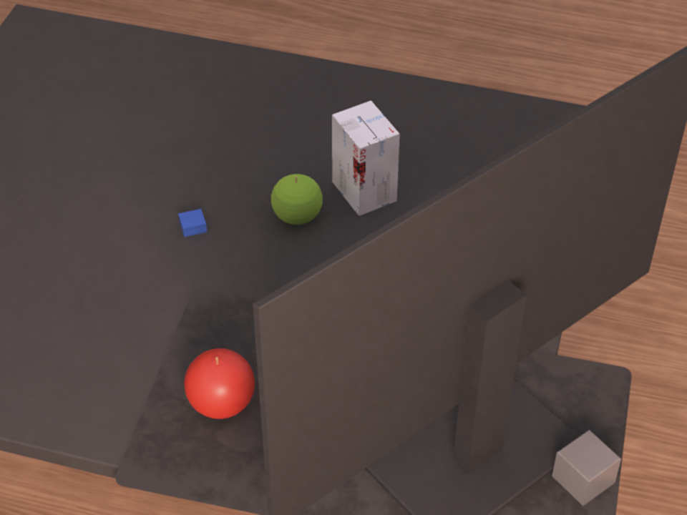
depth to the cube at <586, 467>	1.49 m
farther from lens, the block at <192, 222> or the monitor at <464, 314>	the block
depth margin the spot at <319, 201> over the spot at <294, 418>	0.54 m
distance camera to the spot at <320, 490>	1.37 m
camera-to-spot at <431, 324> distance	1.32 m
